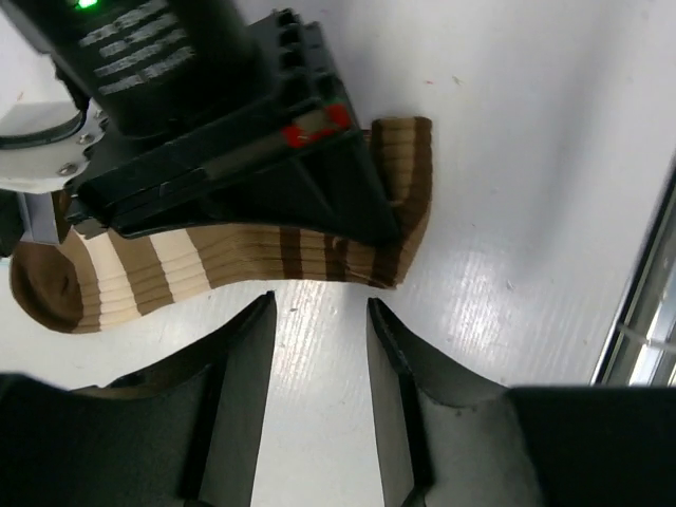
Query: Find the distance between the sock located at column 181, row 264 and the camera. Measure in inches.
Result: Approximately 9.2 inches.
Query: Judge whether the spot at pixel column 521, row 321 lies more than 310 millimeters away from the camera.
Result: No
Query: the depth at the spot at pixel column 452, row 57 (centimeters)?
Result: Roughly 20.7 centimeters from the viewpoint.
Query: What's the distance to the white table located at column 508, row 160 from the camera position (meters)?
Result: Depth: 0.209 meters.
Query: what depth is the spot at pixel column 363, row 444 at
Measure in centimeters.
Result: Approximately 23.9 centimeters.
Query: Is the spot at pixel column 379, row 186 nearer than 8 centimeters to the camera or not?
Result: No
